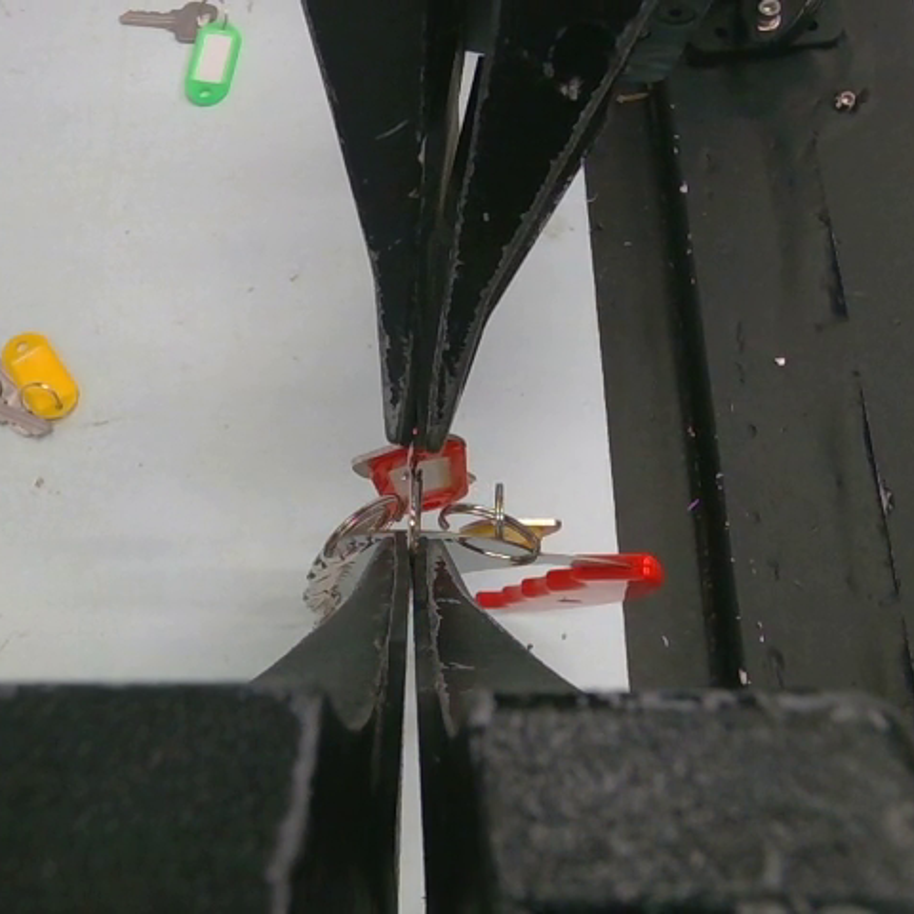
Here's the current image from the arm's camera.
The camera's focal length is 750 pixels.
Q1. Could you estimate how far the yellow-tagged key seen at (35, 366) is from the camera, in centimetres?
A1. ~33.1 centimetres

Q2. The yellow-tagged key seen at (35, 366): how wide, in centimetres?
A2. ~2.1 centimetres

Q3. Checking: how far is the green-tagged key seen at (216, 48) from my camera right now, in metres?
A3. ~0.375 metres

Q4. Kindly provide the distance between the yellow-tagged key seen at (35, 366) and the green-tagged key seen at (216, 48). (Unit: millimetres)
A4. ~186 millimetres

